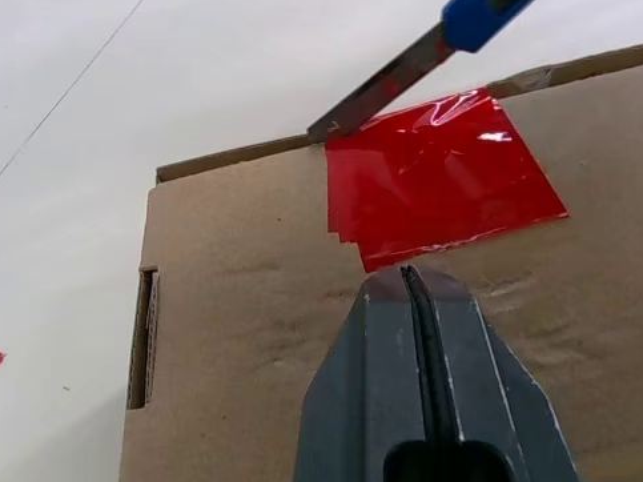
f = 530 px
what's the real distance the slim dark blue pen-shaped cutter at (392, 389) to the red tape at (437, 176)
Measure in mm. Format: JSON
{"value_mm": 77}
Set the gripper width for the red tape: how wide is it? Measure in mm. Format: JSON
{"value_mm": 51}
Next: the red tape or the slim dark blue pen-shaped cutter at (392, 389), which is closer to the camera? Format: JSON
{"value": "slim dark blue pen-shaped cutter"}
